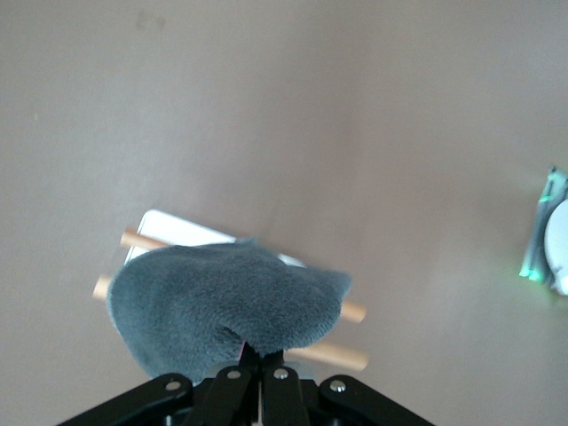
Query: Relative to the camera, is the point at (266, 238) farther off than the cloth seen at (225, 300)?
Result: yep
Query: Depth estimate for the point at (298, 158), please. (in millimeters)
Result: 442 millimeters
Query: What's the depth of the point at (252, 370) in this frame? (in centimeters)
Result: 12.4 centimeters
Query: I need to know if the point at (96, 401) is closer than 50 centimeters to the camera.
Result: yep
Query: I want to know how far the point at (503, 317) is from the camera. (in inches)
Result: 21.0 inches
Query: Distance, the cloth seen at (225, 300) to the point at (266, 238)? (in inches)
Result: 10.8 inches
